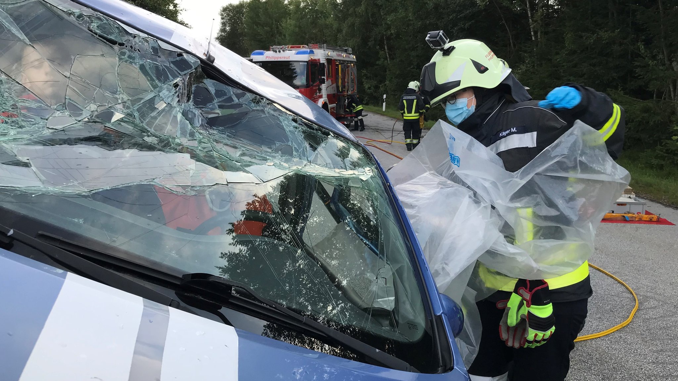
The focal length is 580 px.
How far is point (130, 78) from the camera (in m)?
1.842
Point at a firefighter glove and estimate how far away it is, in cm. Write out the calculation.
Pixel: (529, 311)
Opposite edges: (527, 347), (530, 280)
Span in the image = √((530 - 527)² + (347 - 280)²) = 67 px
Real span ≈ 21.8 cm
Distance from the camera = focal length × real span / span in the image = 580 × 21.8 / 67 = 188.7 cm
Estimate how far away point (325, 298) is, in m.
1.540
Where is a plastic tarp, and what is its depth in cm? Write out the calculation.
Pixel: (504, 212)
Opposite edges: (417, 234), (628, 179)
Span in the image = √((628 - 417)² + (234 - 179)²) = 218 px
Real span ≈ 72.7 cm
Distance from the camera = focal length × real span / span in the image = 580 × 72.7 / 218 = 193.4 cm
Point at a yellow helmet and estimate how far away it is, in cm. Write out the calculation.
Pixel: (461, 70)
Opposite edges: (420, 80), (503, 60)
Span in the image = √((503 - 420)² + (80 - 60)²) = 85 px
Real span ≈ 32.1 cm
Distance from the camera = focal length × real span / span in the image = 580 × 32.1 / 85 = 219.0 cm
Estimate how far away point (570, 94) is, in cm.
193.1
